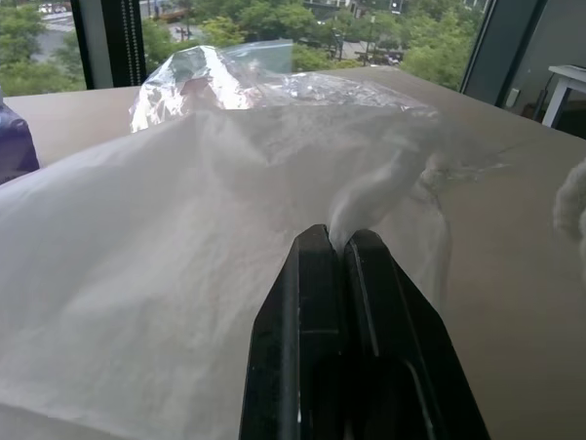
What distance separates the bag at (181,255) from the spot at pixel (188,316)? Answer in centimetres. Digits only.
2.1
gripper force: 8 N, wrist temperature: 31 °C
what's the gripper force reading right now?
the gripper force is reading 8 N.
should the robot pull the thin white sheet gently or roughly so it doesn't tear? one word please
gently
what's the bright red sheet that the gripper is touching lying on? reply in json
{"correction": "the sheet is white, not red", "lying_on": "a flat table-like surface"}
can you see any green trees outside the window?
yes, there are green trees outside the window.
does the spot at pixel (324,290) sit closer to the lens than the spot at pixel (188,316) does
yes
